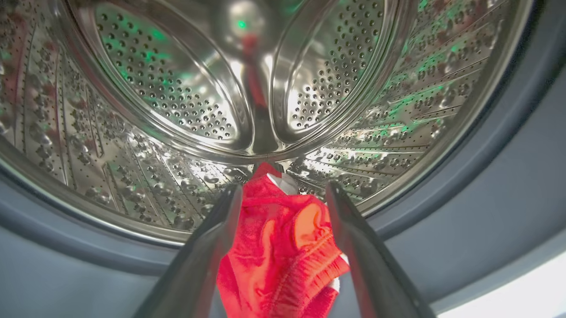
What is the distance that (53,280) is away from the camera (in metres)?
0.127

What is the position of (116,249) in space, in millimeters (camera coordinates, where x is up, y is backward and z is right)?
(-78, -171, -136)

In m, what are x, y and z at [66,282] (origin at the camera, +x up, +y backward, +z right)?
(-0.084, -0.132, -0.141)

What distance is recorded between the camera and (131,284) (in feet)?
0.527

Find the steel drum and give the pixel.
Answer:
(177, 88)

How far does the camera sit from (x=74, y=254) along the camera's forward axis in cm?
14.7

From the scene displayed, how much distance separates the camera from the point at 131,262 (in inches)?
6.75

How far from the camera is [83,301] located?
0.432 ft

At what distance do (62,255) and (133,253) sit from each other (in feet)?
0.156

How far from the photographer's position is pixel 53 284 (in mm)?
126

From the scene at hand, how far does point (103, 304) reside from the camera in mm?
139

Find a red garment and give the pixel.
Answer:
[273,251]

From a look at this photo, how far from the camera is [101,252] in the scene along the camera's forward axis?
0.162 metres

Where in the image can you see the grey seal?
(509,154)
